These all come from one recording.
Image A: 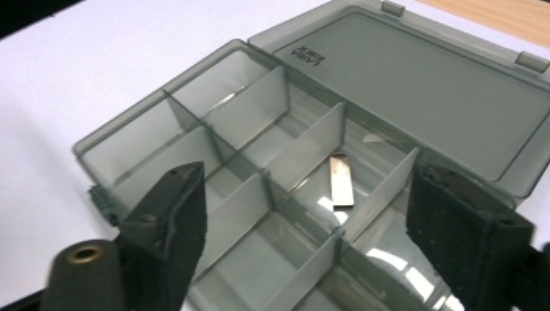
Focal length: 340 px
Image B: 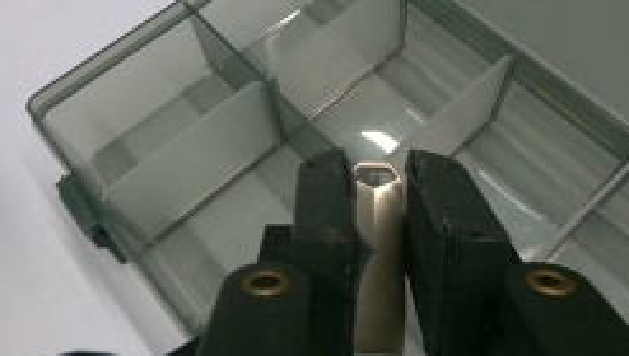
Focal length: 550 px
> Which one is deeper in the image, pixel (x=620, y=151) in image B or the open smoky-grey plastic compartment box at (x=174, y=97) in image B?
The open smoky-grey plastic compartment box at (x=174, y=97) in image B
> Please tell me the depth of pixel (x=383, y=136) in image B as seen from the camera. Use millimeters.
About 212 millimeters
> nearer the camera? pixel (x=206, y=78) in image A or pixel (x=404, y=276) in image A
Pixel (x=404, y=276) in image A
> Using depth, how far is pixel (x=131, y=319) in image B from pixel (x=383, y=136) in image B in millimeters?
About 111 millimeters
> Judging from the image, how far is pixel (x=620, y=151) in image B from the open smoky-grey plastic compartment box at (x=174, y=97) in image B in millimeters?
About 165 millimeters
